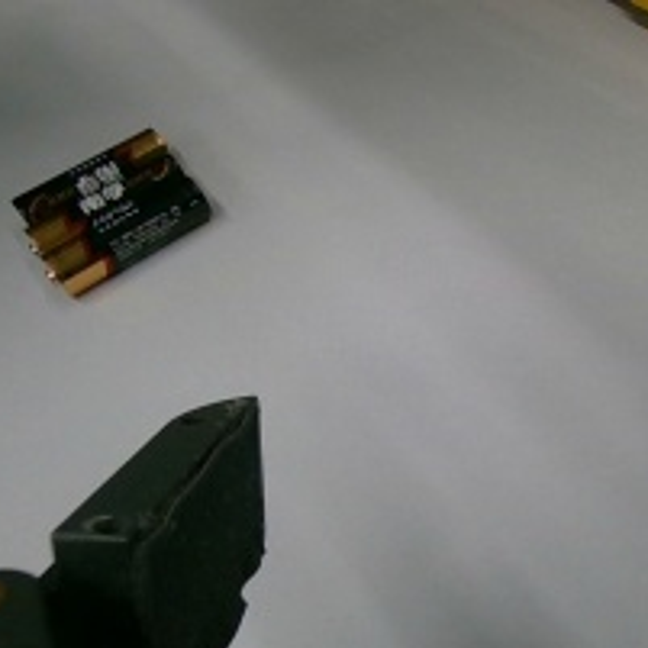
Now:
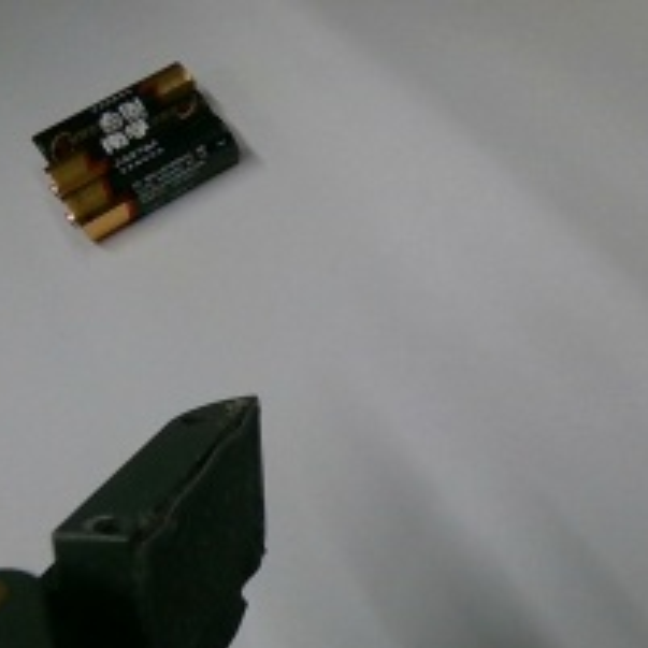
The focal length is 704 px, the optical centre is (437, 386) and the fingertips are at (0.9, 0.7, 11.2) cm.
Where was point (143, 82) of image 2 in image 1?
[118, 146]
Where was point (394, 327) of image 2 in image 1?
[368, 365]
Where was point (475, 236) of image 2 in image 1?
[440, 282]
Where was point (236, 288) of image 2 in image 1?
[213, 336]
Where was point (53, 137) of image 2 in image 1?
[31, 200]
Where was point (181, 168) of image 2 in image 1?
[157, 226]
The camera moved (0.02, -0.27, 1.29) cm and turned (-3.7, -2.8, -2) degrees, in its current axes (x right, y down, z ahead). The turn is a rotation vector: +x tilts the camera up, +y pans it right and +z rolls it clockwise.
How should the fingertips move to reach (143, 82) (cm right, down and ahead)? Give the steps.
Same point in image 1: (118, 146)
Lens distortion: small
With the camera's turn undone = (118, 146) rotated by (3.7, 2.8, 2) degrees = (161, 89)
Shift in x = 161 - 143 = 18 px
Pixels from centre = 161 - 437 = -276 px
Depth = (focal length × move right - pixels from centre × move ahead) / shift = (704 × 0.02 - (-276) × 1.29) / 18 = (14.08 - (-356.04)) / 18 = 370.12 / 18 = 20.6 cm
Right of the camera = (x - centre x) × depth / focal length = (143 - 437) × 20.6 / 704 = -8.6 cm
Down from the camera = (y - centre y) × depth / focal length = (82 - 386) × 20.6 / 704 = -8.9 cm
From the fingertips = (right, down, depth) - fingertips = (-8.6, -8.9, 20.6) - (0.9, 0.7, 11.2) = (-9.5, -9.6, 9.4) cm
Between the fingers? no
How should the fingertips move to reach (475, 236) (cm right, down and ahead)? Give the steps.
Same point in image 1: (440, 282)
Lens distortion: small
With the camera's turn undone = (440, 282) rotated by (3.7, 2.8, 2) degrees = (479, 236)
Shift in x = 479 - 475 = 4 px, too small to triangulate
Estimated depth ≈ 17.9 cm
Right of the camera = (x - centre x) × depth / focal length = (475 - 437) × 17.9 / 704 = 1.0 cm
Down from the camera = (y - centre y) × depth / focal length = (236 - 386) × 17.9 / 704 = -3.8 cm
From the fingertips = (right, down, depth) - fingertips = (1.0, -3.8, 17.9) - (0.9, 0.7, 11.2) = (0.1, -4.5, 6.7) cm
Between the fingers? no
